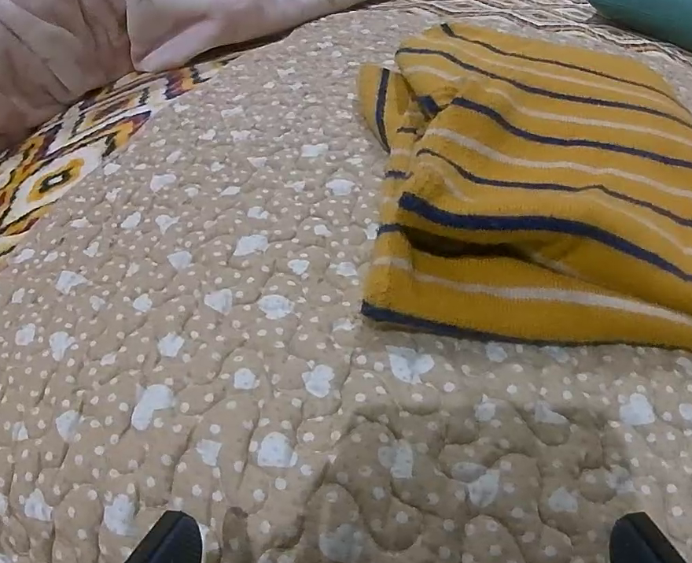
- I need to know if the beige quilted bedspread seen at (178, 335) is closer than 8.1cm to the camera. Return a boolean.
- False
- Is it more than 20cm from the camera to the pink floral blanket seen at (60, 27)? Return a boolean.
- True
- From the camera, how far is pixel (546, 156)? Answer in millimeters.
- 208mm.
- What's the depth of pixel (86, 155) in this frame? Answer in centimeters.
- 33.7cm.
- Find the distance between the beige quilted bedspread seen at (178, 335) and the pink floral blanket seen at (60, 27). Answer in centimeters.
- 42.4cm.
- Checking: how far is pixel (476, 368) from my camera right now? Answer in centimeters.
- 16.3cm.
